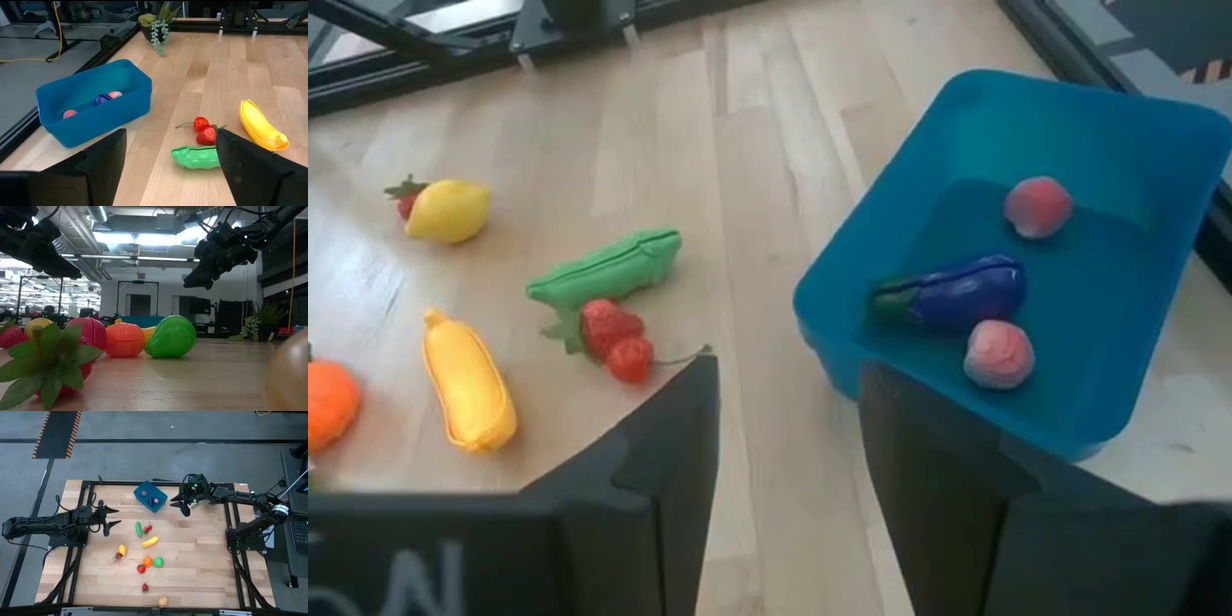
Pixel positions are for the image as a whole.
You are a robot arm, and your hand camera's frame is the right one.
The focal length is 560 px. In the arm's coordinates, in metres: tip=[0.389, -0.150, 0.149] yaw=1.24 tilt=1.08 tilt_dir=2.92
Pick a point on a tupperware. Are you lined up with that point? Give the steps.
Tupperware: pixel (1081, 343)
Where the gripper would land if lowered straight down: (838, 598)
Gap right in the picture ≈ 0.129 m
Gap up in the picture ≈ 0.102 m
Picture right, in the arm's axes = (cos(yaw), sin(yaw)) = (cos(1.24), sin(1.24)) = (0.325, 0.946)
Picture up, in the arm's axes = (-sin(yaw), cos(yaw)) = (-0.946, 0.325)
Move = gap right · picture right + gap up · picture up = 0.129 · (0.325, 0.946) + 0.102 · (-0.946, 0.325) = (-0.055, 0.155) m
Goal = tip + move = (0.389, -0.150) + (-0.055, 0.155) = (0.334, 0.005) m
Length of the move = √((-0.055)² + 0.155²) = 0.164 m
Lined up (within 0.02 m)? 0.164 ≥ 0.02, so no
